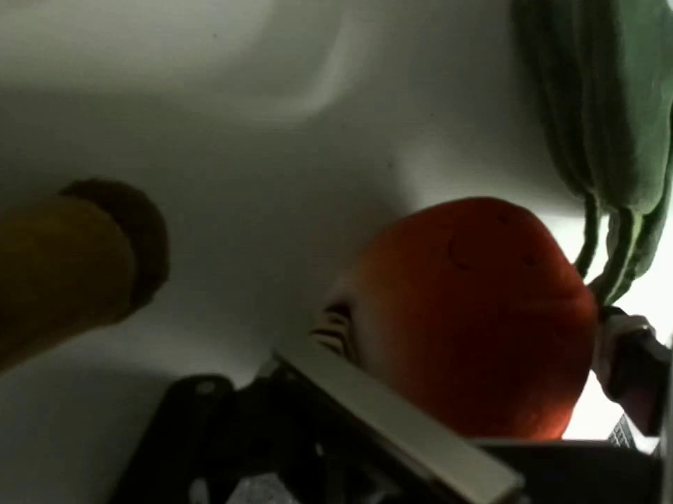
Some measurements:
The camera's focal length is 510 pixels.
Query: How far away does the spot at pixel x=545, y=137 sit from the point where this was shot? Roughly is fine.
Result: 19 centimeters
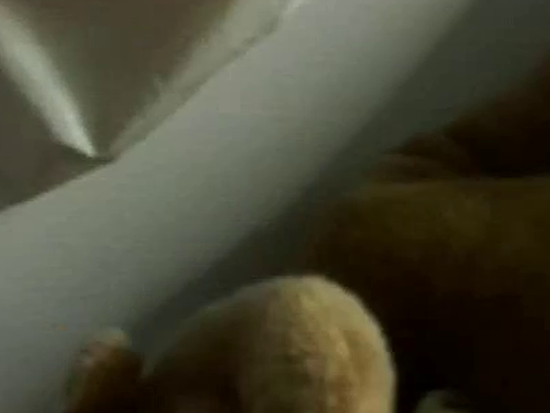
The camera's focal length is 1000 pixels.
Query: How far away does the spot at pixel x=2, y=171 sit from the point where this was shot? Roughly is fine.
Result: 14 centimeters
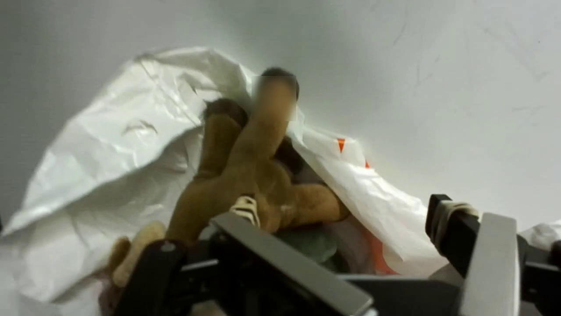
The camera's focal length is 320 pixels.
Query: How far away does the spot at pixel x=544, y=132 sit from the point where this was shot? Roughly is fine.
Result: 22 centimeters
